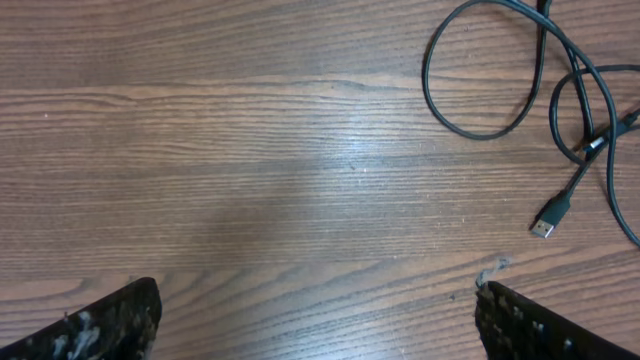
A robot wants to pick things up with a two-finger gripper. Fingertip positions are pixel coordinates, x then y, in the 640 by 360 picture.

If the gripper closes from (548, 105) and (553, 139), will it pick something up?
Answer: No

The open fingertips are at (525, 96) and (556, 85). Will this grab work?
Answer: No

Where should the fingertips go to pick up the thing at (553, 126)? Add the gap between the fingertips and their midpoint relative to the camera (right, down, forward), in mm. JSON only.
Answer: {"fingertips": [[530, 141], [576, 124]], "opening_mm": 47, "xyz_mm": [208, -43, 288]}

